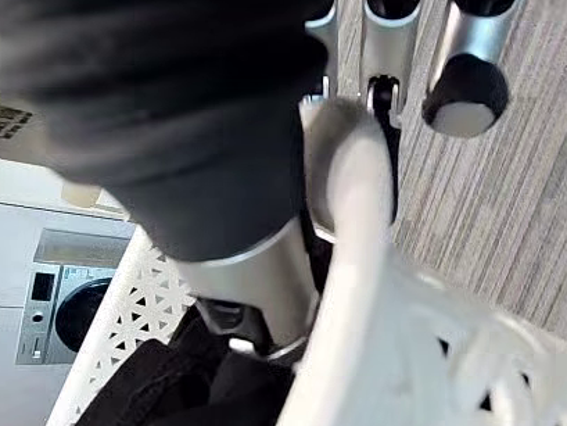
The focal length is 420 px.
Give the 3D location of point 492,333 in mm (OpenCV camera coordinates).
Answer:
(36, 21, 72)

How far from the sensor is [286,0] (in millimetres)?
48

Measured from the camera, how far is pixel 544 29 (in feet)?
2.427

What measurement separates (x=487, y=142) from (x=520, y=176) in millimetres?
108

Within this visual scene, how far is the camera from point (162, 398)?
0.396 feet

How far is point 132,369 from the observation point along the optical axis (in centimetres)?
13.1

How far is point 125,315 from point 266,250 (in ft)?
0.598

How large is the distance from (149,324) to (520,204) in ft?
2.492

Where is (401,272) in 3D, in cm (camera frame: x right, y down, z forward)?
(2.0, 1.0, 7.1)

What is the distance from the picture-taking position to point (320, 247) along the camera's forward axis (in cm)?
7.3

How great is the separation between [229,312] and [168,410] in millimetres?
60

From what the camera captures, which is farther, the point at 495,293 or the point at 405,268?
the point at 495,293

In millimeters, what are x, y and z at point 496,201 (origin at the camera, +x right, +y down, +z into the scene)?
(427, -23, 817)

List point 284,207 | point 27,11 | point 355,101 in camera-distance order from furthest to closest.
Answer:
1. point 355,101
2. point 284,207
3. point 27,11

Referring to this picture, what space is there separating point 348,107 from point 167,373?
0.308ft

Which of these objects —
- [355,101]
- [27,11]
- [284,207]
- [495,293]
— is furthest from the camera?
[495,293]

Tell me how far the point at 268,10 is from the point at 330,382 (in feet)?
0.158

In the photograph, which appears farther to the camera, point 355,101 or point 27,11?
point 355,101

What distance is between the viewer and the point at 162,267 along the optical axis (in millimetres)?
233

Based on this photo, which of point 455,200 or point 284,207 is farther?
point 455,200

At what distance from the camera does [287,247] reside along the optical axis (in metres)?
0.066

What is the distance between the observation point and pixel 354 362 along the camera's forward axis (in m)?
0.059

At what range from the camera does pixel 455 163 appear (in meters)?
0.914
